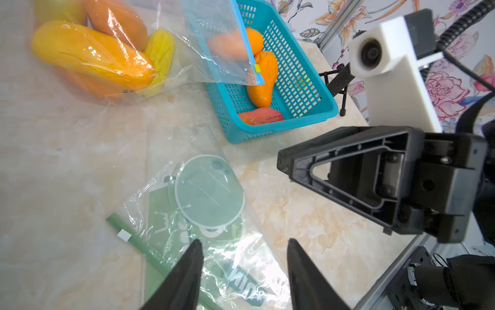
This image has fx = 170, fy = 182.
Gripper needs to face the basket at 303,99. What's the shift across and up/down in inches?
5.6 in to the right / 0.0 in up

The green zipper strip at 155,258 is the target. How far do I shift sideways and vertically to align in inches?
4.6 in to the left / 5.2 in down

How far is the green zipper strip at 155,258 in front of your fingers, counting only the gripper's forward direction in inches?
around 3.2 in

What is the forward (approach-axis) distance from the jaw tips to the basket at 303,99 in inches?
around 14.6 in

